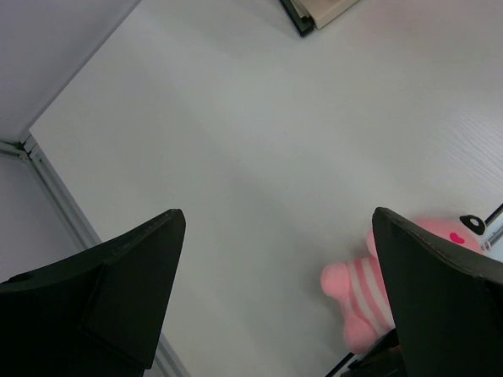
Q: How far apart sideways are the gripper tips and the pale pink striped doll at 353,283, and in what direction? Give it in mm. Roughly is fine. Digits only. Positive means left.
A: -89
Q: how far is the pale pink striped doll at 353,283 in front of gripper along the direction its pointing
Give it in mm. Roughly is fine. Digits only.
A: 67
